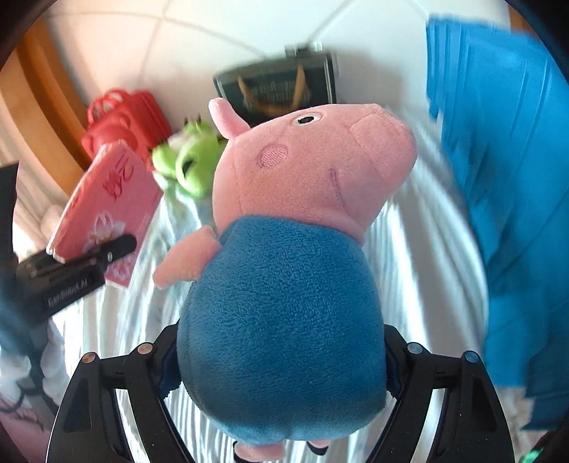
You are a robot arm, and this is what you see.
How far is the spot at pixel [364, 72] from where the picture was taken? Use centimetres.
approx. 42.4cm
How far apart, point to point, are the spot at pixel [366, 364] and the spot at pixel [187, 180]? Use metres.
approx. 0.368m
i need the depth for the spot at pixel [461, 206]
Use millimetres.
approx. 271mm
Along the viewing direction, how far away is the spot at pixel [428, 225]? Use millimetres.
approx. 270mm
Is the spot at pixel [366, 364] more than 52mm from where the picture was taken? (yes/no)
yes
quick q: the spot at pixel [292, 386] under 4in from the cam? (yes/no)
yes
